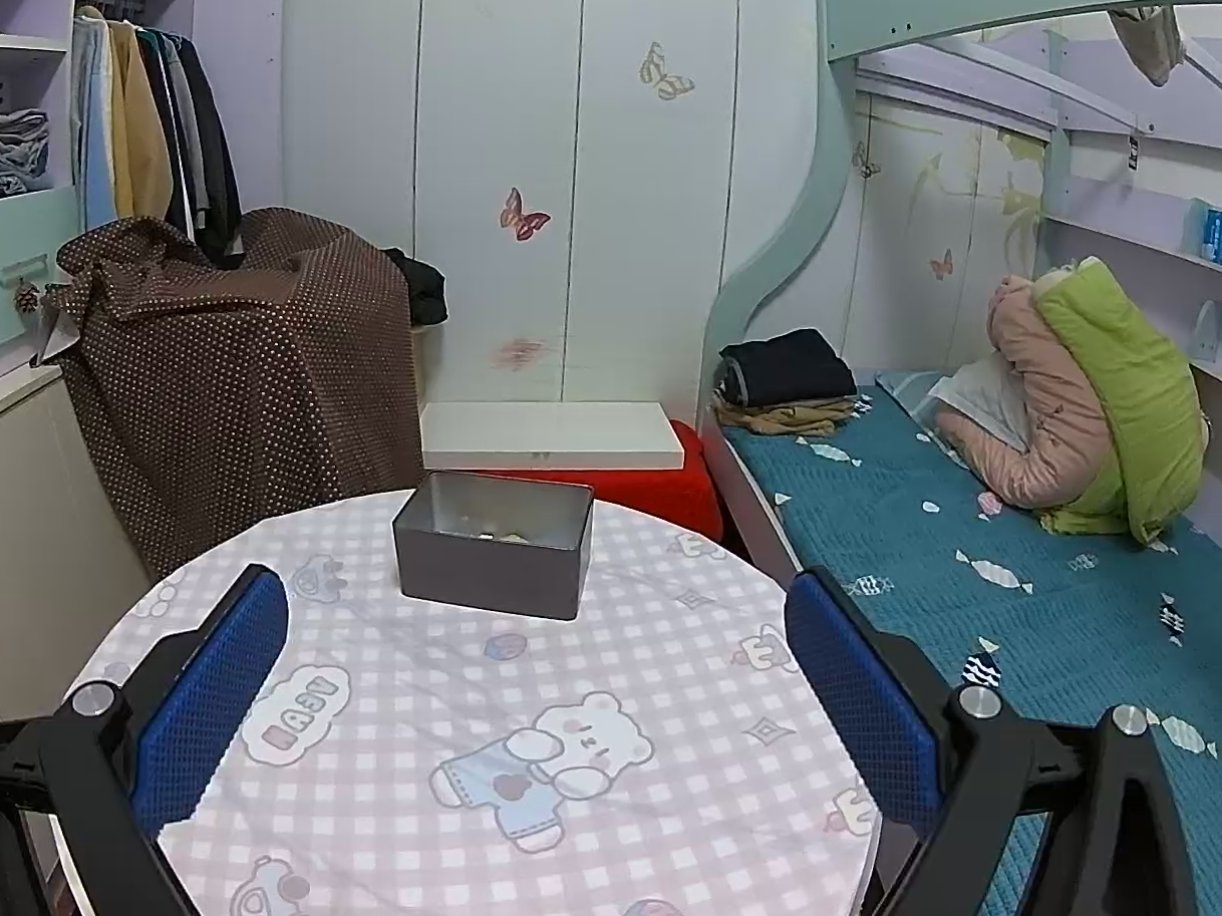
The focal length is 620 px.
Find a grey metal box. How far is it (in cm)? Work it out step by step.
Location: (453, 552)
Edges: (393, 530), (588, 555)
Span in pixels = sqrt((588 - 393)^2 + (555 - 530)^2) = 197 px
Real span ≈ 14.6 cm
Depth = focal length * real span / span in pixels = 620 * 14.6 / 197 = 45.9 cm
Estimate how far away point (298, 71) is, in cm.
134.0
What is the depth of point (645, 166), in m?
1.452
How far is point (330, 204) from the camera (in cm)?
147.9
